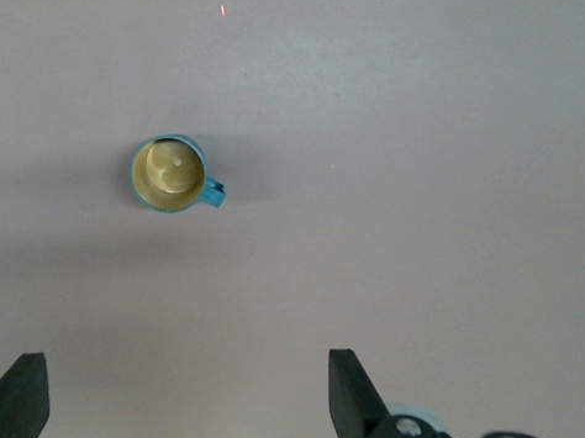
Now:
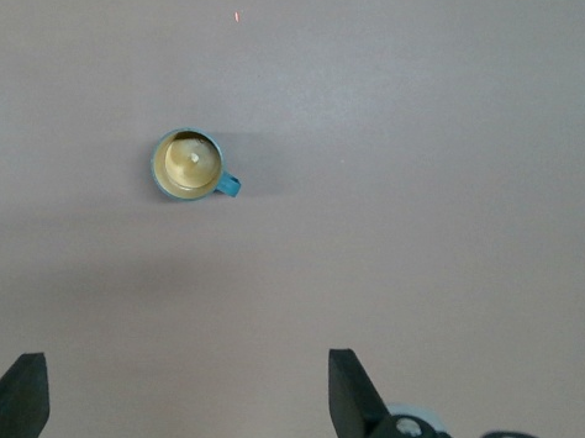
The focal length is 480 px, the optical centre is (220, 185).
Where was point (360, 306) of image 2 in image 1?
[350, 316]
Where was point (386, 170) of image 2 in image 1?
[380, 176]
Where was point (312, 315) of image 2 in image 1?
[300, 325]
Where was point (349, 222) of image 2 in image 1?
[340, 230]
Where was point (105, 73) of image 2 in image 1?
[81, 70]
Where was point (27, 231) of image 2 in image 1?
[0, 237]
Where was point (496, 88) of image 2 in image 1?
[498, 90]
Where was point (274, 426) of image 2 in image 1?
[259, 436]
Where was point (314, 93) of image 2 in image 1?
[304, 93]
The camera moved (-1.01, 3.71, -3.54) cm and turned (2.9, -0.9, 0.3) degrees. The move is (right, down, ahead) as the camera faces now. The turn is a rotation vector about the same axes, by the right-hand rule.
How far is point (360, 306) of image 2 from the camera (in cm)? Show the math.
Same point in image 1: (350, 316)
Lens distortion: small
Corrected for the turn = (350, 316) rotated by (-2.9, 0.9, -0.3) degrees = (361, 342)
Shift in y = 342 - 306 = 36 px
Pixels from centre = 342 - 185 = 157 px
Depth = (focal length · move down - pixels from centre · move ahead) / shift = (480 · 3.71 - 157 · (-3.54)) / 36 = (1780.8 - (-555.78)) / 36 = 2336.58 / 36 = 64.9 cm
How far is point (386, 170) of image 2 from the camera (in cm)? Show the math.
Same point in image 1: (380, 176)
Lens distortion: small
Corrected for the turn = (380, 176) rotated by (-2.9, 0.9, -0.3) degrees = (388, 199)
Shift in y = 199 - 170 = 29 px
Pixels from centre = 199 - 185 = 14 px
Depth = (focal length · move down - pixels from centre · move ahead) / shift = (480 · 3.71 - 14 · (-3.54)) / 29 = (1780.8 - (-49.56)) / 29 = 1830.36 / 29 = 63.1 cm
